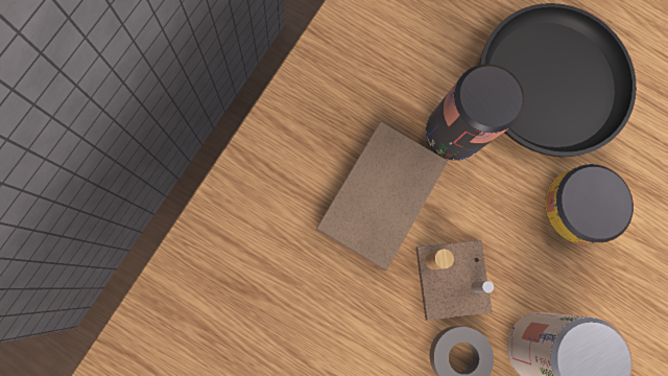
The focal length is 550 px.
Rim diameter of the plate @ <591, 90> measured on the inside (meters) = 0.17 meters
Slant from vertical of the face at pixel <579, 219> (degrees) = 90°
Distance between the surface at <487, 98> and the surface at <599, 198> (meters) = 0.19 meters
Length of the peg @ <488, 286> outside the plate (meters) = 0.04 meters
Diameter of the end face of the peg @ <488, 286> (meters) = 0.01 meters
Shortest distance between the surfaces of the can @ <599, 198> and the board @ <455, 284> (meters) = 0.08 meters
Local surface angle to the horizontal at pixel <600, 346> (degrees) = 0°
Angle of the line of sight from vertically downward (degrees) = 11°
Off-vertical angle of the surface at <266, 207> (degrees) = 90°
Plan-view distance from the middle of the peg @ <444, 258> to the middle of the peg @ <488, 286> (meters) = 0.05 meters
